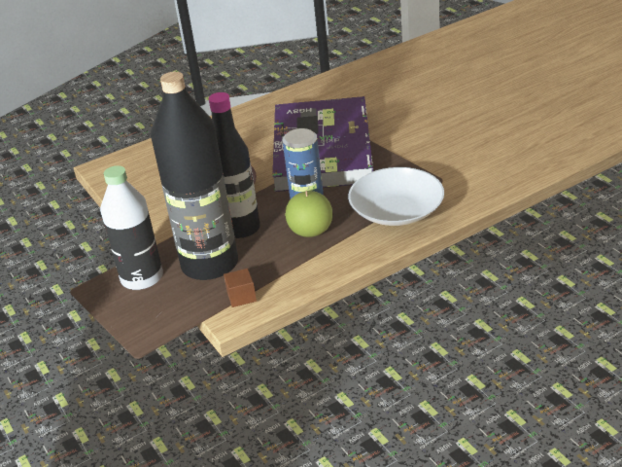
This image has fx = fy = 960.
**Question:** What's the z-distance of the book @ (333, 135) from the camera, in feet? Return JSON.
**Answer:** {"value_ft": 5.4}

**Question:** how far away is the bottle @ (129, 232) from the camera in this shot
Measure in feet. Return JSON.
**Answer:** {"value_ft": 4.4}

**Question:** Please tell me the depth of the can @ (302, 161) as seen from the camera. Measure in feet. Return JSON.
**Answer:** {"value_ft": 4.8}

**Question:** Give me the range from the camera to point (332, 117). Measure in feet. Return JSON.
**Answer:** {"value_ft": 5.6}

**Question:** Determine the distance from the bottle @ (129, 232) to the can @ (302, 161). Measure in feet. Return JSON.
**Answer:** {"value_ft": 0.9}

**Question:** From the camera, how far is point (275, 132), in feet? Return JSON.
**Answer:** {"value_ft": 5.5}

**Question:** Depth of point (189, 275) from the viewer, in feet? Return JSON.
**Answer:** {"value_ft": 4.7}

**Question:** quick q: point (177, 101) farther from cam than point (156, 193)? Return JSON.
**Answer:** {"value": false}

